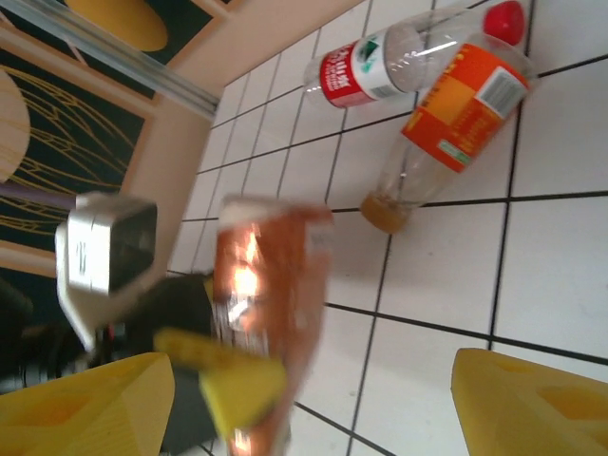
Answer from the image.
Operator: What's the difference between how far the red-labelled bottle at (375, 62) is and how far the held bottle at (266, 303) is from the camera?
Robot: 17.7 cm
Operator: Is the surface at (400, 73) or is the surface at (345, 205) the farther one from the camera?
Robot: The surface at (345, 205)
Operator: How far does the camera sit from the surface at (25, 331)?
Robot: 22.8 cm
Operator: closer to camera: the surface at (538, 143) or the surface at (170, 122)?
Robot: The surface at (538, 143)
